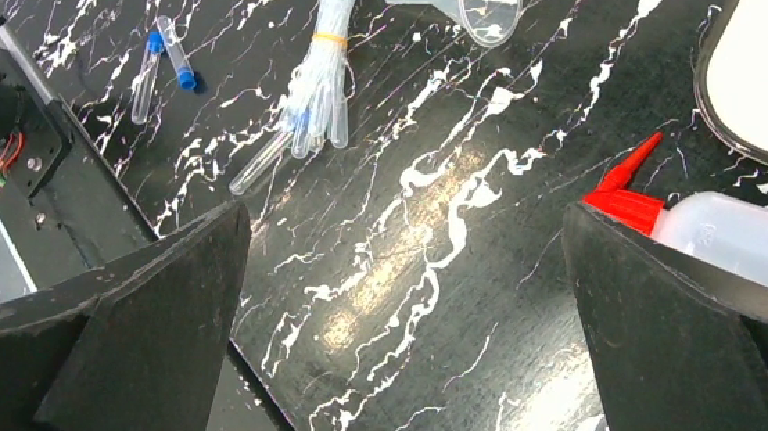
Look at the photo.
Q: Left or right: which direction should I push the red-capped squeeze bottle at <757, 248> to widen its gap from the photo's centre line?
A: right
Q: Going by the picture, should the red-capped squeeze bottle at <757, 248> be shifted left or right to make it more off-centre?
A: right
